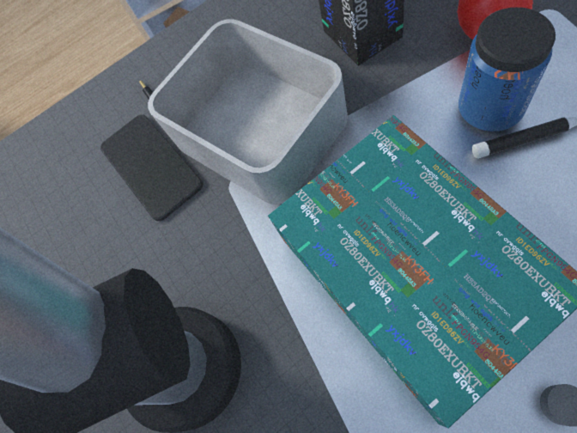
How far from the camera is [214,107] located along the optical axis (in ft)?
1.85

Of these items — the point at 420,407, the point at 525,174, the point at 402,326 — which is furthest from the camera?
the point at 525,174

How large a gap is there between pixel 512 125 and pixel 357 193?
0.666 ft

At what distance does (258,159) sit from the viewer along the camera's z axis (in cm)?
52.1

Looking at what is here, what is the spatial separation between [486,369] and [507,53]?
0.879ft

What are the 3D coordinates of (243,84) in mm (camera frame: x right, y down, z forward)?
(-57, -168, 569)

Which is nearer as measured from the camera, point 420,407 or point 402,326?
point 402,326

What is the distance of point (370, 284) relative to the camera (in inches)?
14.46

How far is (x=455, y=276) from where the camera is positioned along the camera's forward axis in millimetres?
356

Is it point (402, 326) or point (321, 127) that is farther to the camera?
point (321, 127)

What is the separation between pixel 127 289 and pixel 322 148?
0.28 meters

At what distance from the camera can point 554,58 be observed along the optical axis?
0.50 meters

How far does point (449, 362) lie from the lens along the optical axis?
33.2 centimetres

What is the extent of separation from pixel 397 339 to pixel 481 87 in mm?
255

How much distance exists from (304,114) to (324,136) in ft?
0.20

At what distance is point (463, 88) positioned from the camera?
461mm

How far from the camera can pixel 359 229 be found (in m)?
0.39

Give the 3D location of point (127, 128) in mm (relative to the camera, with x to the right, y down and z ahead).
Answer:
(-204, -112, 573)

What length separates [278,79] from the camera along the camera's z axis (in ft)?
1.84

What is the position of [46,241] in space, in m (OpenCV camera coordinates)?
(-0.287, 0.030, 0.541)

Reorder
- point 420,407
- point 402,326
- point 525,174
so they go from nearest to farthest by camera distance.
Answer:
1. point 402,326
2. point 420,407
3. point 525,174

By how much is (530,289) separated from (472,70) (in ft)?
0.70
